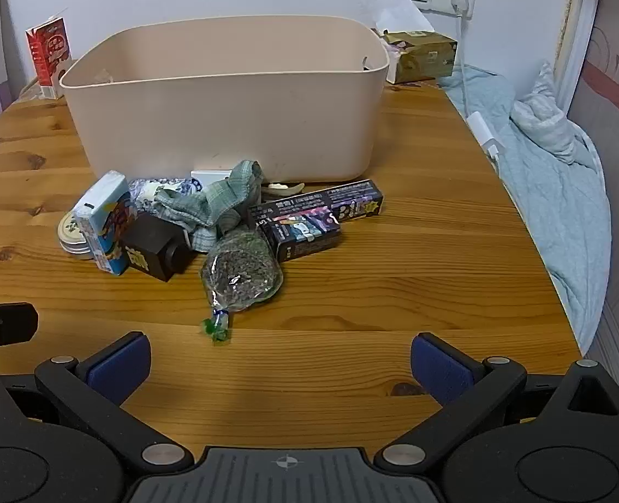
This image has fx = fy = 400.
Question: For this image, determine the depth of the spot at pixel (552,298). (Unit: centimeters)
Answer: 29.1

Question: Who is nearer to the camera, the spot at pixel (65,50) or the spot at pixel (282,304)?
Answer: spot at pixel (282,304)

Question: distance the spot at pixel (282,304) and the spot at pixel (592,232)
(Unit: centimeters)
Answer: 51.8

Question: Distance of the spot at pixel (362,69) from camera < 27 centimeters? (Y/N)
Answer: N

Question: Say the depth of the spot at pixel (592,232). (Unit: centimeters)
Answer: 52.0

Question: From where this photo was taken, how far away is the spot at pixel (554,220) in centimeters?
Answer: 52.6

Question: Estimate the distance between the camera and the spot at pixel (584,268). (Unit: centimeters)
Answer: 49.9

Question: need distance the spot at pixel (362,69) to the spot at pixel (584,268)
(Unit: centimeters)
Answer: 42.0

